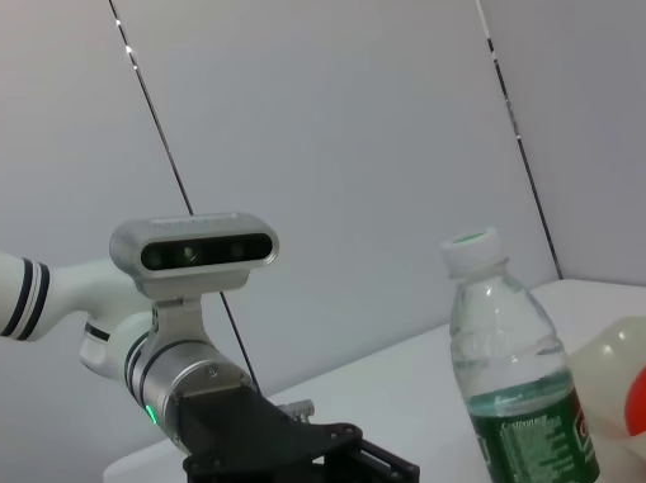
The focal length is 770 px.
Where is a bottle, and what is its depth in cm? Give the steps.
Location: (508, 354)
Endpoints: (466, 405), (570, 372)
Apparent size = √((570 - 466)² + (405 - 372)²) = 109 px
Real size ≈ 5.7 cm
Depth = focal length · real size / apparent size = 770 · 5.7 / 109 = 40.3 cm
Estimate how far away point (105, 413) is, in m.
0.871
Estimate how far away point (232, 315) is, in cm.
89.5
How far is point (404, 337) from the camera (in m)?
0.933
